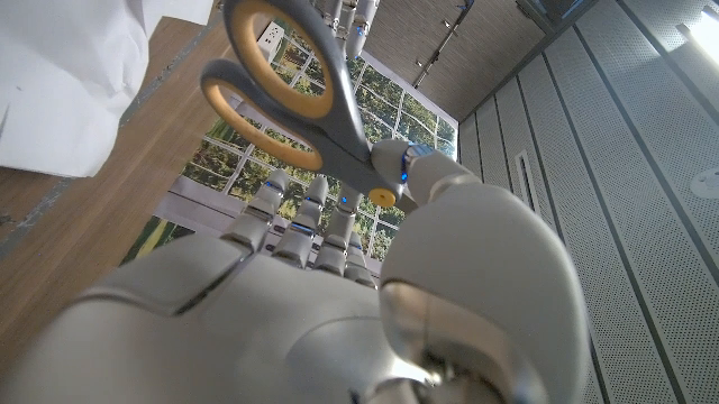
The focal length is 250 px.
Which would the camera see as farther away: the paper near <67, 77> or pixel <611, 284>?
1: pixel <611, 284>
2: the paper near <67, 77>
1: pixel <611, 284>

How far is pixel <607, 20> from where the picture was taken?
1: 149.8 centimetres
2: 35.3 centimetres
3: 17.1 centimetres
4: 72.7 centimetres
1: 149.8 centimetres

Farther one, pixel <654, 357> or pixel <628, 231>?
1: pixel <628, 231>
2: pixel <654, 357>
1: pixel <628, 231>

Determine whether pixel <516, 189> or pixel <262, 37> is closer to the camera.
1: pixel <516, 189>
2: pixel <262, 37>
2: pixel <262, 37>

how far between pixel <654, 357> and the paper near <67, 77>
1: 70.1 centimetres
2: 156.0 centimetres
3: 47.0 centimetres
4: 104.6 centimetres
2: 156.0 centimetres

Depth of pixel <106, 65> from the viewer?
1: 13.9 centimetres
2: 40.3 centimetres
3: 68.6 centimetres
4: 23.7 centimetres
4: 23.7 centimetres

